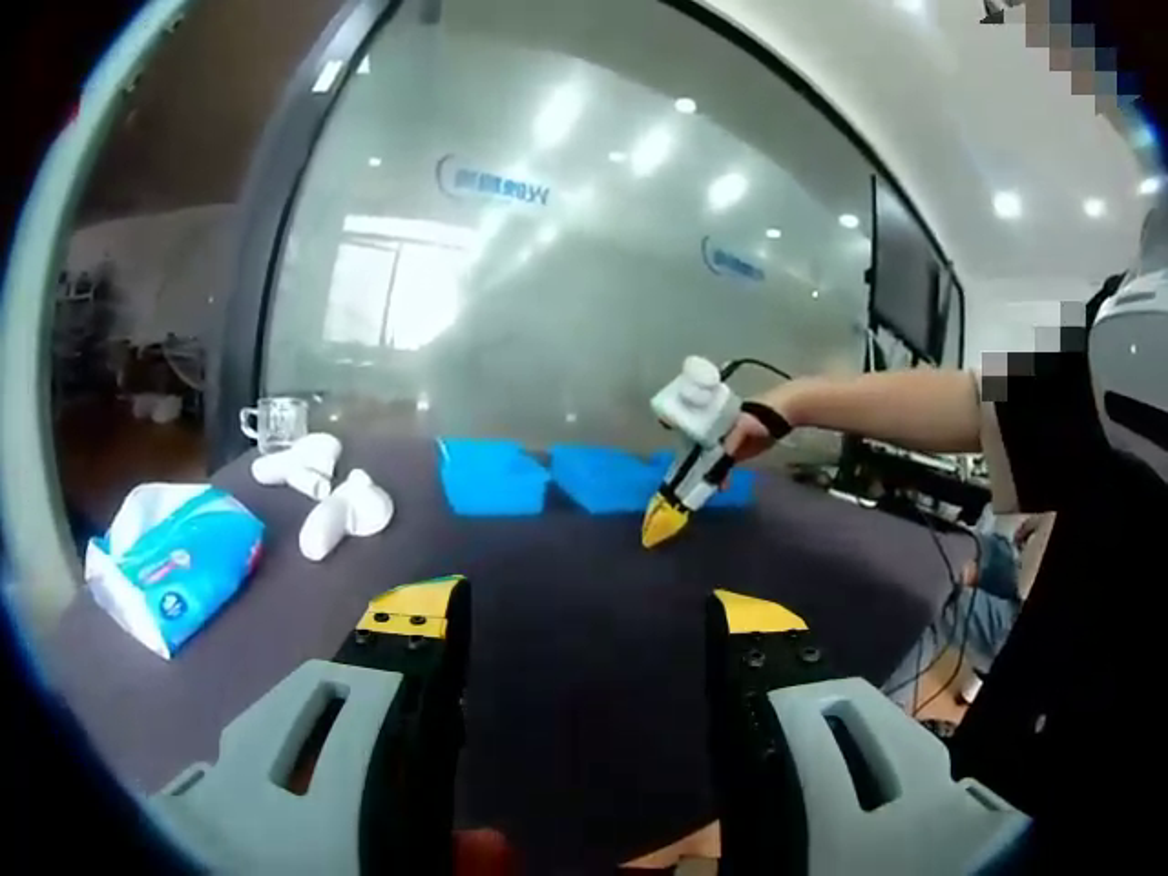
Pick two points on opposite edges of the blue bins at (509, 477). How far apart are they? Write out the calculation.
Actual span ≈ 12.0 cm
Opposite edges: (442, 477), (548, 477)
Span in pixels = 548 − 442 = 106 px
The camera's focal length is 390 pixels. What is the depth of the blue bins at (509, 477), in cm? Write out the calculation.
Depth = focal length × actual span / span in pixels = 390 × 12.0 / 106 = 44.2 cm
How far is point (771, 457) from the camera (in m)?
1.128
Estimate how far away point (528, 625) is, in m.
0.240
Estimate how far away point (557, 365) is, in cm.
77.8
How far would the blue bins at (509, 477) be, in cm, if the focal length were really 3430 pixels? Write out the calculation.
Depth = focal length × actual span / span in pixels = 3430 × 12.0 / 106 = 388.3 cm
